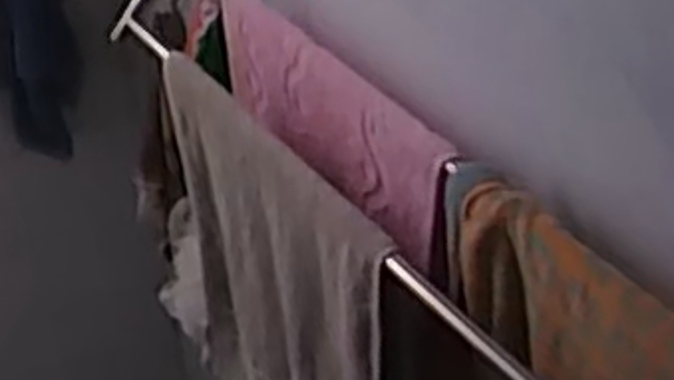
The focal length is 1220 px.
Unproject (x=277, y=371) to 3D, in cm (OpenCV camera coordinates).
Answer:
(-5.2, 15.9, 108.2)

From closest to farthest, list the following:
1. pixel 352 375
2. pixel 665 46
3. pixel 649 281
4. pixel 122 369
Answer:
pixel 665 46, pixel 649 281, pixel 352 375, pixel 122 369

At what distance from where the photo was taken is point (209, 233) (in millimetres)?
1134

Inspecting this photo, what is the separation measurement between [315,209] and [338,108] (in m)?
0.10

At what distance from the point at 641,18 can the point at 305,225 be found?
12.73 inches

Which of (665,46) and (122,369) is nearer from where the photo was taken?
(665,46)

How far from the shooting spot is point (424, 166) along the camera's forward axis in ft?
2.90

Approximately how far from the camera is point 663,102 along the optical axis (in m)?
0.70

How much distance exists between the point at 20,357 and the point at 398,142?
120.5 cm

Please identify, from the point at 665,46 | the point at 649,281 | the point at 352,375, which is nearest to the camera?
the point at 665,46

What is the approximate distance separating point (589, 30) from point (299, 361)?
1.407ft

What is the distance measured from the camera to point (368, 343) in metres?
0.89

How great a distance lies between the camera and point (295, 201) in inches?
35.99

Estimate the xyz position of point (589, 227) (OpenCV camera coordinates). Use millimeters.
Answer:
(168, 25, 806)

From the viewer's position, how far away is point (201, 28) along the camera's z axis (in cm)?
115.8

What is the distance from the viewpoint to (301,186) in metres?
0.90

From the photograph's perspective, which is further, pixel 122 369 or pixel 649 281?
pixel 122 369

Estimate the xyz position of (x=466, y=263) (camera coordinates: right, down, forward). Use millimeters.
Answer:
(91, 51, 852)

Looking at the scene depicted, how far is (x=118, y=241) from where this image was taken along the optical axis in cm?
188.8

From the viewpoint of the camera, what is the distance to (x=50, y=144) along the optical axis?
1464mm

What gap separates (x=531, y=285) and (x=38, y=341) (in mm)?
1290

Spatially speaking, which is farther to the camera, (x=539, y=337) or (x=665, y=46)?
(x=539, y=337)

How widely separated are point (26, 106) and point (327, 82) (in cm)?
58.0
